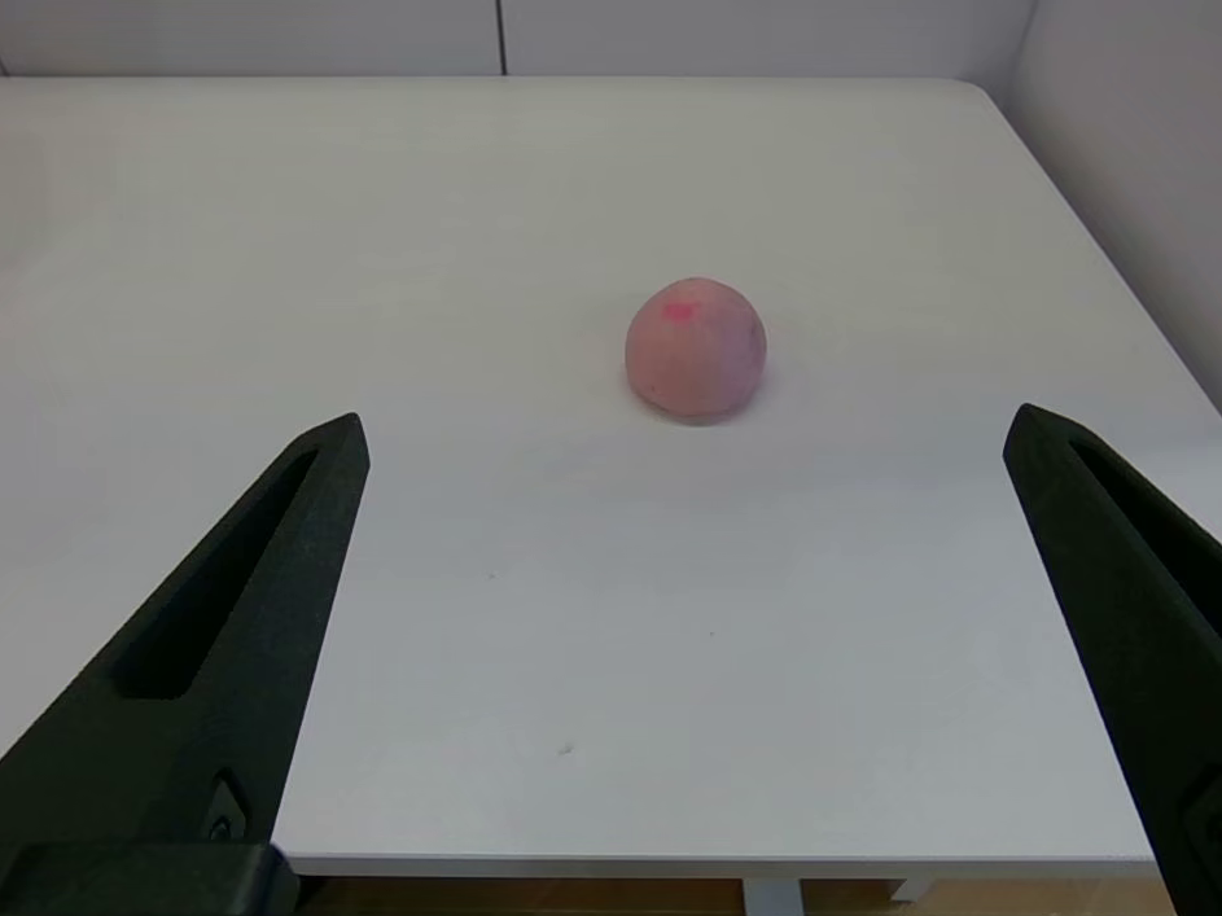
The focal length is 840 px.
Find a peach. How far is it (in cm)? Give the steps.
Position in the image: (695, 346)
Opposite edges: (695, 277), (695, 424)
Apparent span = 424 − 277 = 147 px
Physical span ≈ 6.4 cm
Depth = focal length × physical span / apparent span = 840 × 6.4 / 147 = 36.6 cm
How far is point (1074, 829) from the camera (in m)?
0.251
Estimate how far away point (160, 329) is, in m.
0.431
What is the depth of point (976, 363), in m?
0.412
